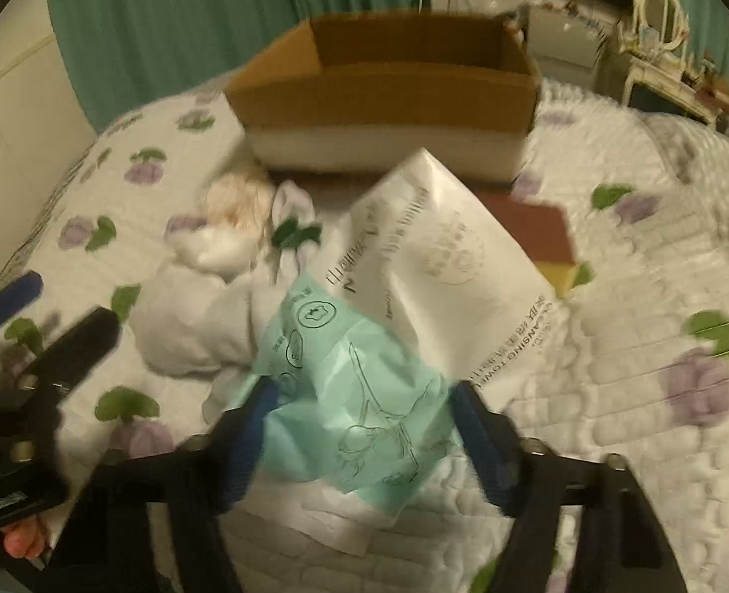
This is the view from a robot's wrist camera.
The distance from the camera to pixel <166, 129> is 0.30 m.
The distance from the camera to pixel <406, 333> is 0.11 m.
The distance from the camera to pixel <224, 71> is 1.13 m.
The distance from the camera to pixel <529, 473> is 0.06 m.
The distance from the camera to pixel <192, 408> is 0.17 m.
